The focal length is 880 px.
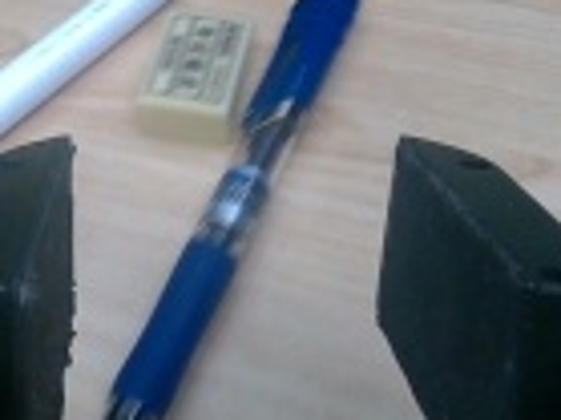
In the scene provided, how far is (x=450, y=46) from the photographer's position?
23.4 cm

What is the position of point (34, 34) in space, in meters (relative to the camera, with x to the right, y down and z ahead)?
(-0.067, -0.048, 0.230)

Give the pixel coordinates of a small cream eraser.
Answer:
[191,66]

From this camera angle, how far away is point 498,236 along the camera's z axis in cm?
8.4

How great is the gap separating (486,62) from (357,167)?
0.158ft

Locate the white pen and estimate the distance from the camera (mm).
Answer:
[46,62], 210 mm

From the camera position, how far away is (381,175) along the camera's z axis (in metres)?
0.209

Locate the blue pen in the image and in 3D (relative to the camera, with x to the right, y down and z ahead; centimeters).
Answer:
(240, 191), at (-0.9, -0.4, 19.2)

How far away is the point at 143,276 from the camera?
19.0 centimetres

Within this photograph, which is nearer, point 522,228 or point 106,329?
point 522,228

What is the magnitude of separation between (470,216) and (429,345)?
1.6cm

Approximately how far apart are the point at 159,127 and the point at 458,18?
0.087 meters

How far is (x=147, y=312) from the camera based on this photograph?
0.185 m

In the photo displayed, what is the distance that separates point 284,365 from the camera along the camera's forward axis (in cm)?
18.0

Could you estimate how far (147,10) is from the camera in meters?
0.230

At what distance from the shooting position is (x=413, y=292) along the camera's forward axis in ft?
0.327

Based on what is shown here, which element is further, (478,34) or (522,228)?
(478,34)

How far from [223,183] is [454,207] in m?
0.108

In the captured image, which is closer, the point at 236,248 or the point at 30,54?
the point at 236,248

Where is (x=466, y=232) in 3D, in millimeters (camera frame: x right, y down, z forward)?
(17, 2, 87)
